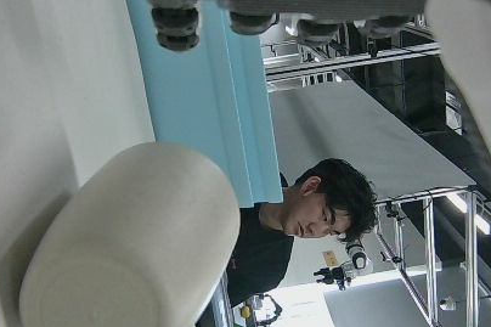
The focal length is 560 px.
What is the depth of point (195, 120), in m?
0.564
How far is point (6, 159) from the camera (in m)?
0.210
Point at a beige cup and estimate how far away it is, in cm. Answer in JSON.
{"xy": [128, 265], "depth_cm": 19.3}
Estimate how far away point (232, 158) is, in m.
0.576
